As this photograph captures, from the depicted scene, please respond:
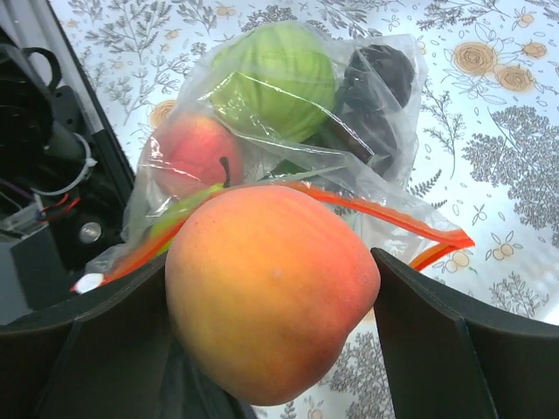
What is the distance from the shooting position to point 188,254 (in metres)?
0.105

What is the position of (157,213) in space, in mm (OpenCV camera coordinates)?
(-89, 0, 249)

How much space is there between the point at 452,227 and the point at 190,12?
1.166 ft

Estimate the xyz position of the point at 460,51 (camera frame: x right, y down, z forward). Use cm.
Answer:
(17.6, -15.8, 33.0)

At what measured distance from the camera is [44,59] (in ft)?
1.216

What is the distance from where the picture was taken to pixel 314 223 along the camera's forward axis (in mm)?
107

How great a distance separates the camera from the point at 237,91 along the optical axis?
0.788 feet

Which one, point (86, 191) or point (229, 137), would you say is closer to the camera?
point (229, 137)

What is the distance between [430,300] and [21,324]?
94mm

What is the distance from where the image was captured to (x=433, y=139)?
30.3 centimetres

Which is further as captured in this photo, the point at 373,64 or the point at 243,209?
the point at 373,64

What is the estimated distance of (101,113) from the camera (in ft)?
1.159

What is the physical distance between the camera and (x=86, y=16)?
402 mm

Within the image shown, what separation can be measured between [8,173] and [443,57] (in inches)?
15.36

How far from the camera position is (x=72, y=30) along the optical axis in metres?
0.396

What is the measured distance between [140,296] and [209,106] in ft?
0.587

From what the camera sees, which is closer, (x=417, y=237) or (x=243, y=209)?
(x=243, y=209)

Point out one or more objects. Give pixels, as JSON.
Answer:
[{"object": "orange-red zip strip", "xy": [376, 214]}]
